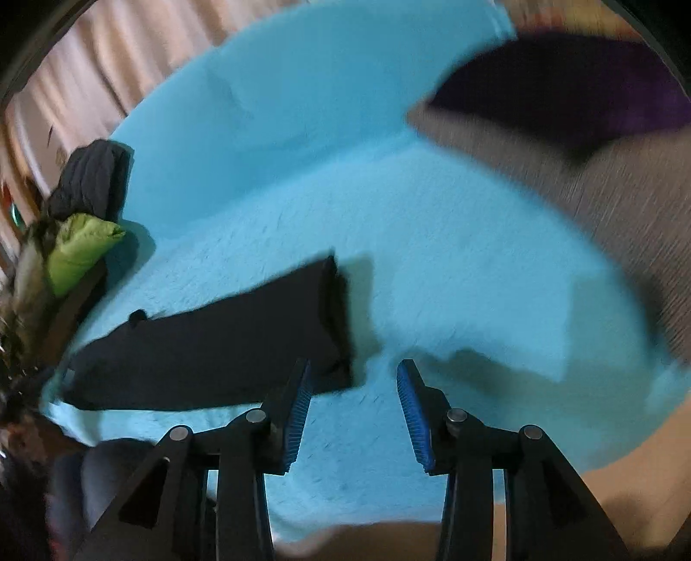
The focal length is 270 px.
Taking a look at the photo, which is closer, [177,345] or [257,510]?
[257,510]

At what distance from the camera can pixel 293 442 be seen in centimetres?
7.7

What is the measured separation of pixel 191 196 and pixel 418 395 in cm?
73.1

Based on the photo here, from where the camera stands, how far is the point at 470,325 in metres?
0.165

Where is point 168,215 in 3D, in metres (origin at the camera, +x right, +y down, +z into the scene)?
(-0.532, -0.230, 0.608)

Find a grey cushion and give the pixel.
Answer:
(626,198)

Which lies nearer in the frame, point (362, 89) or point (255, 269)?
point (255, 269)

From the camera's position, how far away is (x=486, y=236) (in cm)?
21.3

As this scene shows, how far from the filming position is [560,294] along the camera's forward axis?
0.151 m

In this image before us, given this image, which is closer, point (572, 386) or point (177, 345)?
point (572, 386)

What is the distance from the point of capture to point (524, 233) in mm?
198

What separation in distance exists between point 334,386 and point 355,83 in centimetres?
57.4

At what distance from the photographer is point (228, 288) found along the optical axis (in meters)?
0.299

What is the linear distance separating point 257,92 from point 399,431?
655 millimetres

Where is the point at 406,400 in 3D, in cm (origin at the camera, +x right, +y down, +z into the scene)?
(2.1, 4.2, 9.9)

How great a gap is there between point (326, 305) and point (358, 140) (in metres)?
0.472

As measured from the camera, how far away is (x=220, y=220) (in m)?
0.512

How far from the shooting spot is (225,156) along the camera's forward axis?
0.524 metres
